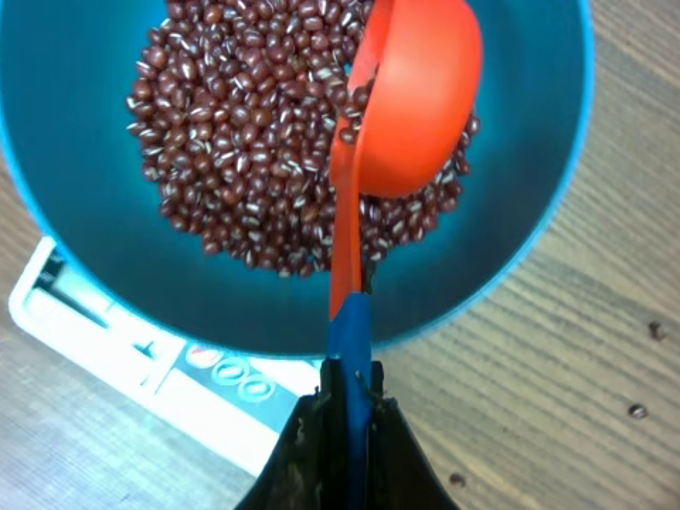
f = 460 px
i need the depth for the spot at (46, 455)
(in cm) 23.6
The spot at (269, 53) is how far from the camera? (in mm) 169
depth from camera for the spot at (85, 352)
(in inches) 8.6
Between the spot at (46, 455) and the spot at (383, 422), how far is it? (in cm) 23.3
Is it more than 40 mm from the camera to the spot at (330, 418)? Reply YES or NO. YES
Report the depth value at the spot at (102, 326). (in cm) 21.7
